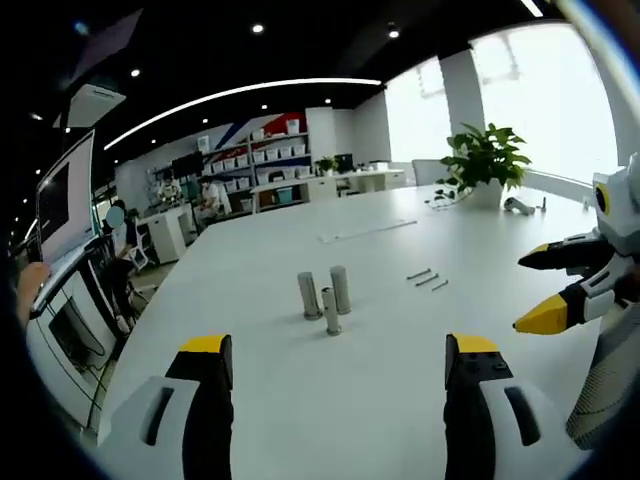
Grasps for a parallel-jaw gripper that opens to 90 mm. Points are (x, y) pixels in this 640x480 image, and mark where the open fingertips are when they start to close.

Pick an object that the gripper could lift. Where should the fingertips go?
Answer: [[315, 324], [341, 300]]

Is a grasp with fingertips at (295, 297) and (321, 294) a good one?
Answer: Yes

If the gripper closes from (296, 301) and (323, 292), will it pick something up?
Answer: Yes

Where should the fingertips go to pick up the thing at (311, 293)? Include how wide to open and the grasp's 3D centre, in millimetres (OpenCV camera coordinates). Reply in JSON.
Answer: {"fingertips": [[293, 297], [323, 291]], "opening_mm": 40, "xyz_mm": [-32, 64, 268]}

